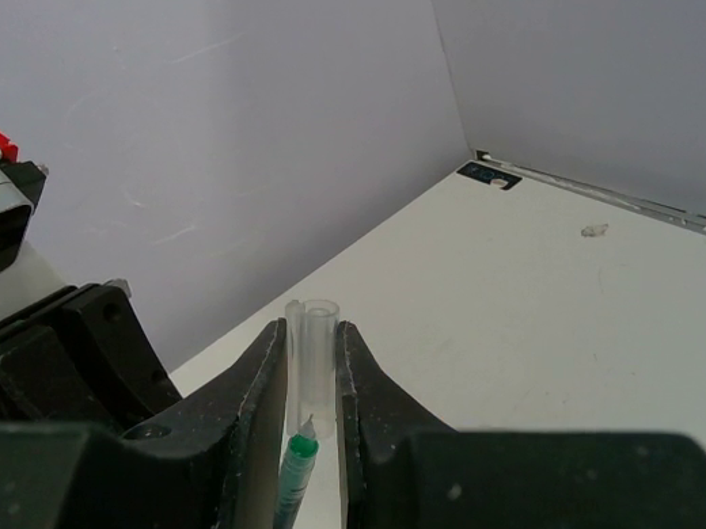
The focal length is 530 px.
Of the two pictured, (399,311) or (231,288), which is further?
(231,288)

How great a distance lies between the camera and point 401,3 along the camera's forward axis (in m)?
0.738

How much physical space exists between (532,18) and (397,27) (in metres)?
0.188

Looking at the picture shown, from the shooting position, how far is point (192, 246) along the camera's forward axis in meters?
0.713

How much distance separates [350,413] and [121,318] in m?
0.152

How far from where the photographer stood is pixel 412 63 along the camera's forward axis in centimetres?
78.3

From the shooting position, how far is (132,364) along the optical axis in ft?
0.662

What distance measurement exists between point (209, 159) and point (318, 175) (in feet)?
0.534

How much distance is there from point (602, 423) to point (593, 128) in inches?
15.16

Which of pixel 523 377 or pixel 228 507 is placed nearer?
pixel 228 507

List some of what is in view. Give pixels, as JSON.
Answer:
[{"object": "clear cap", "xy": [319, 330]}]

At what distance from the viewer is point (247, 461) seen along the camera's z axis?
0.073m

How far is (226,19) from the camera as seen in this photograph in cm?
62.9

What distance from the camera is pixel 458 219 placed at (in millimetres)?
753

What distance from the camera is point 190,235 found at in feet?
2.317

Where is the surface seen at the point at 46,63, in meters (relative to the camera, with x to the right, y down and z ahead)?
(-0.323, -0.213, 0.551)

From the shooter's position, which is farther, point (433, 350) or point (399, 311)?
point (399, 311)

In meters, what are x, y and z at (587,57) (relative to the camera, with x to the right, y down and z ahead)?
(0.270, -0.239, 0.624)
